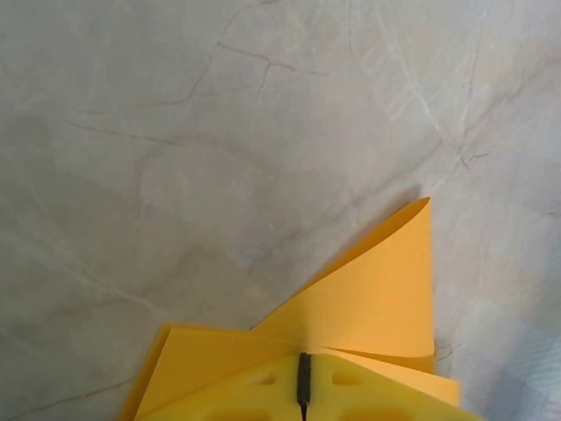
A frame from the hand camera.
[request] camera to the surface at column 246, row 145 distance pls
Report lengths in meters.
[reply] 0.067 meters
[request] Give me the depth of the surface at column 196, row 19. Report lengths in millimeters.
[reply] 56 millimeters
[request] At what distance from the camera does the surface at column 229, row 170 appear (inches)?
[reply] 2.6 inches
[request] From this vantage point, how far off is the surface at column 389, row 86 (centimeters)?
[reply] 8.3 centimeters
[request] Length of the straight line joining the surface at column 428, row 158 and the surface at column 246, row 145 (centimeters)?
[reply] 4.9 centimeters
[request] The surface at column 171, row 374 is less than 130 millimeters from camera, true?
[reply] yes
